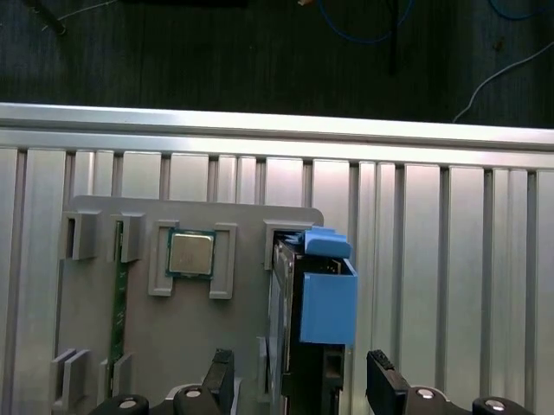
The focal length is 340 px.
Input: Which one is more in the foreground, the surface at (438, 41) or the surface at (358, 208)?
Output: The surface at (358, 208).
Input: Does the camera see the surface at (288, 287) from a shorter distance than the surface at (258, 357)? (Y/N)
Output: Y.
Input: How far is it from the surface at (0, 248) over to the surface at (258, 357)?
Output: Roughly 22.6 centimeters.
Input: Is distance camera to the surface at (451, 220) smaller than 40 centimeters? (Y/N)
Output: Y.
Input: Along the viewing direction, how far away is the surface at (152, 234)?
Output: Roughly 26.6 centimeters.
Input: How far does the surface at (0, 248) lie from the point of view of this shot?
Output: Roughly 27.3 centimeters.
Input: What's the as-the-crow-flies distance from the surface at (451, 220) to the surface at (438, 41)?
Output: Roughly 108.1 centimeters.
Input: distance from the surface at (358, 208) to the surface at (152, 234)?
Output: Roughly 16.9 centimeters.
